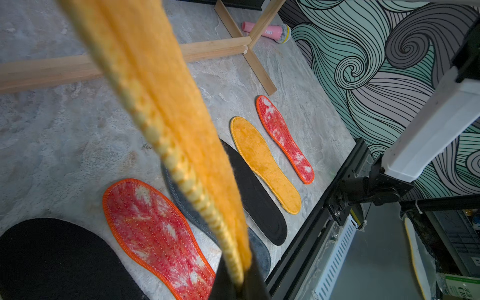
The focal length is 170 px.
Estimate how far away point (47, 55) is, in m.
0.235
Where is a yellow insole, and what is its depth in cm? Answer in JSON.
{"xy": [252, 147], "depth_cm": 35.9}
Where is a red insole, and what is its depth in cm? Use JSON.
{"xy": [149, 225], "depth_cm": 22.6}
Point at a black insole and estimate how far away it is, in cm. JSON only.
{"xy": [59, 263], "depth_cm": 17.7}
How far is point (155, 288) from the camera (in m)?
0.214
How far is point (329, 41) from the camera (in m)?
0.628
